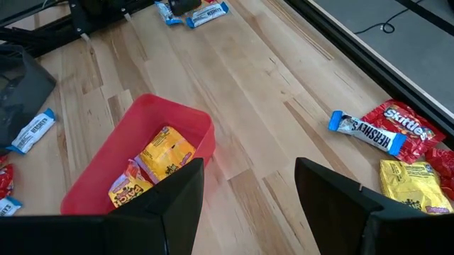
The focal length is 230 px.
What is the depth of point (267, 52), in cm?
42.0
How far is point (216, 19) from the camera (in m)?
0.49
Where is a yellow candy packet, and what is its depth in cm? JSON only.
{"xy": [169, 151], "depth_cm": 34.0}
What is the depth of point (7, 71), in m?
0.48
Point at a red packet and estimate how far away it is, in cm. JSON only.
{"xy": [393, 117], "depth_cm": 31.5}
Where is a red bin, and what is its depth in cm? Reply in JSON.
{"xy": [153, 112], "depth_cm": 35.3}
